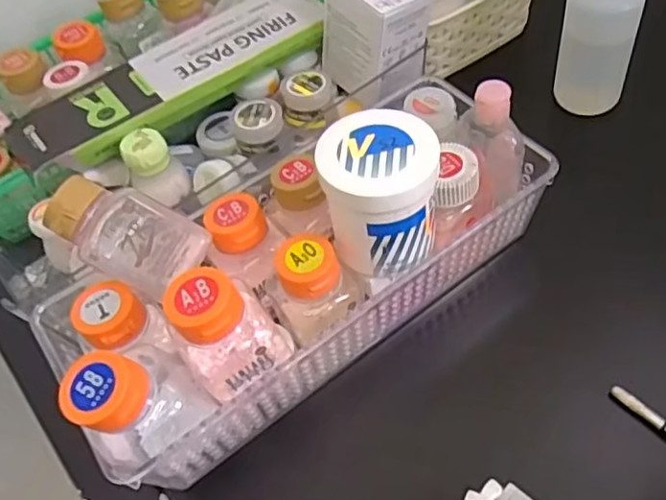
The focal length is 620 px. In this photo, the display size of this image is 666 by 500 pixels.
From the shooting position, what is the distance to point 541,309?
1.698ft

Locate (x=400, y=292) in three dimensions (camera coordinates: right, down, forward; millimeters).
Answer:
(35, 22, 317)

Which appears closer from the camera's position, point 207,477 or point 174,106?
point 207,477

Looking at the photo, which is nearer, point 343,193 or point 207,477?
point 343,193

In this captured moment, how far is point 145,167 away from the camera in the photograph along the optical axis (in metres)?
0.368

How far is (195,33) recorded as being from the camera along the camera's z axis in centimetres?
40.6

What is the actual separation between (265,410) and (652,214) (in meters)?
0.363

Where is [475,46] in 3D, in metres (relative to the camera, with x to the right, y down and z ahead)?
(0.110, -0.157, 0.469)

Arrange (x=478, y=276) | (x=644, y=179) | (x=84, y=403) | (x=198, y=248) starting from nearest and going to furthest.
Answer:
1. (x=84, y=403)
2. (x=198, y=248)
3. (x=478, y=276)
4. (x=644, y=179)

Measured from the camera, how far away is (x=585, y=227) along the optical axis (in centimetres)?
51.1

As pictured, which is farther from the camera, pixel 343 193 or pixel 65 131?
pixel 65 131

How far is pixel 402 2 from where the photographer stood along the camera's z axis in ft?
1.203

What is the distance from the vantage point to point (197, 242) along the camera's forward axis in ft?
1.011

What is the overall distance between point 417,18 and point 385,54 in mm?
29

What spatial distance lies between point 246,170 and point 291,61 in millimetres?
95

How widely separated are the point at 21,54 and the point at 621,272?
0.475 m

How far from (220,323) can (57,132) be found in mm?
182

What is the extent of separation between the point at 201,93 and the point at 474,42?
0.697 feet

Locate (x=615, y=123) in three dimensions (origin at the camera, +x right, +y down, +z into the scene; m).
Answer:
(0.237, -0.106, 0.499)

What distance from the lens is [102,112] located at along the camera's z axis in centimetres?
37.2

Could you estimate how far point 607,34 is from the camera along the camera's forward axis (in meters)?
0.379

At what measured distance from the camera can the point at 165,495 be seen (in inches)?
12.62

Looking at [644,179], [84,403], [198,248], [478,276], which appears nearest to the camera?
[84,403]
